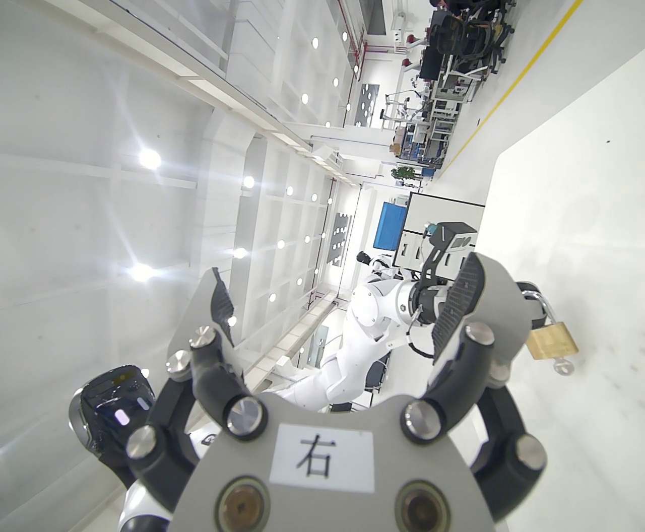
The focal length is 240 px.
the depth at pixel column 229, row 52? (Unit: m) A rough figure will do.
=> Its depth is about 4.14 m.
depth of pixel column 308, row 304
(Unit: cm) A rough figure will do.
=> Estimated at 811 cm.
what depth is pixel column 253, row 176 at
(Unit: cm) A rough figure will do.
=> About 566 cm from the camera.
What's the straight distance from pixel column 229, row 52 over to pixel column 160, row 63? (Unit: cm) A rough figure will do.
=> ~150 cm
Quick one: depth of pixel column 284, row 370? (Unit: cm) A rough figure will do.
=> Looks like 640 cm.
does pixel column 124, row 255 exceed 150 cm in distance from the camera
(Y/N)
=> Y.
